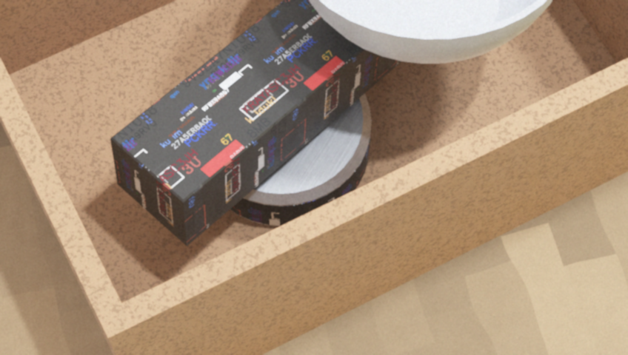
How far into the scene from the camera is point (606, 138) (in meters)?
0.65

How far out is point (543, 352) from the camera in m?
0.68

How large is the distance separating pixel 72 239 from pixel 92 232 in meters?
0.13

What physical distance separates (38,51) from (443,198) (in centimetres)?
23.7

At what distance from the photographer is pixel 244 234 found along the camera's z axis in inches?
27.63

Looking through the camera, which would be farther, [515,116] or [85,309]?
[85,309]

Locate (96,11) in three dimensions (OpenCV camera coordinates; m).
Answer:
(-0.108, -0.083, 0.725)

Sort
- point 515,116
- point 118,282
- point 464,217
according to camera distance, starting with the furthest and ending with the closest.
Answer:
point 118,282 > point 464,217 > point 515,116

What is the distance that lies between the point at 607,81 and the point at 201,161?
0.17 metres

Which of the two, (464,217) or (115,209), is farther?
(115,209)

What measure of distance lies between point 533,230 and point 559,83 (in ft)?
0.26

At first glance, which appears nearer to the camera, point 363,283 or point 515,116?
point 515,116

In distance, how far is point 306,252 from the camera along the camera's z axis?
23.11 inches

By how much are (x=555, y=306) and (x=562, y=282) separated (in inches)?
0.51

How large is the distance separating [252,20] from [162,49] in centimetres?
4.9

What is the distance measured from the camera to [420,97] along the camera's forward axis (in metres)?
0.73

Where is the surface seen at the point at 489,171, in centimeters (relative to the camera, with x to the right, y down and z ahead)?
(7.4, -0.2, 61.3)

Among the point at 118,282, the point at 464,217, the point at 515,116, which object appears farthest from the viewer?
the point at 118,282

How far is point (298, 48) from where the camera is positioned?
653 mm

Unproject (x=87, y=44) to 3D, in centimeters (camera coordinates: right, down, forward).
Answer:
(-11.6, -6.8, 74.3)

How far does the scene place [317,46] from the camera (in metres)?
0.65

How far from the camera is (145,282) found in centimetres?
69.2

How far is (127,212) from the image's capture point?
707mm
